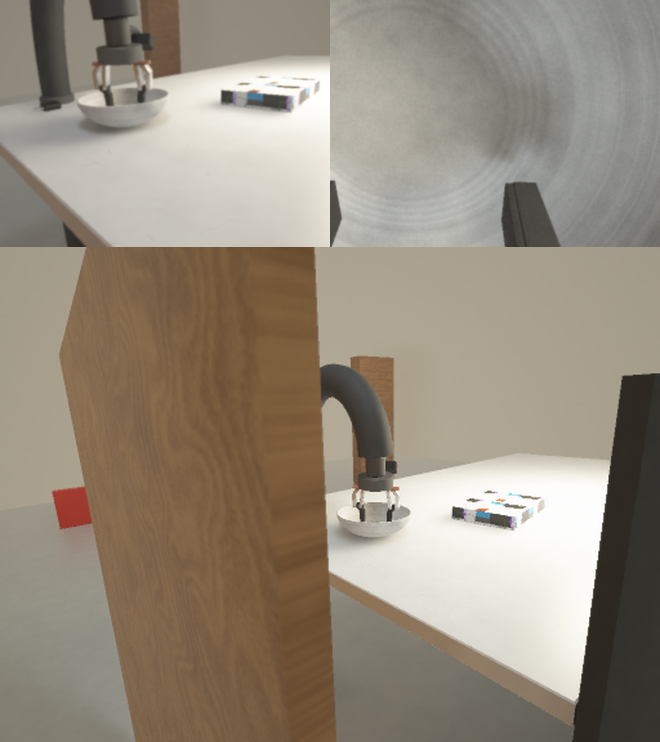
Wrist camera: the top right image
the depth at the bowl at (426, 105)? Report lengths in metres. 0.137 metres
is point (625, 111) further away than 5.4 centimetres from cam yes
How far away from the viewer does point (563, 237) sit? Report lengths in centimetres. 14.2 centimetres
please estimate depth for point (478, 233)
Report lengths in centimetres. 15.4 centimetres
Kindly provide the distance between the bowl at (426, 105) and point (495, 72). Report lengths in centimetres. 2.7 centimetres
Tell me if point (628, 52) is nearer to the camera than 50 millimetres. no
